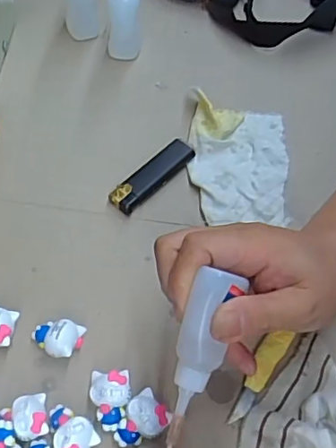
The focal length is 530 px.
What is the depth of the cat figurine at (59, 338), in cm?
35.7
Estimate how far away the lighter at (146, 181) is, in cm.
42.1
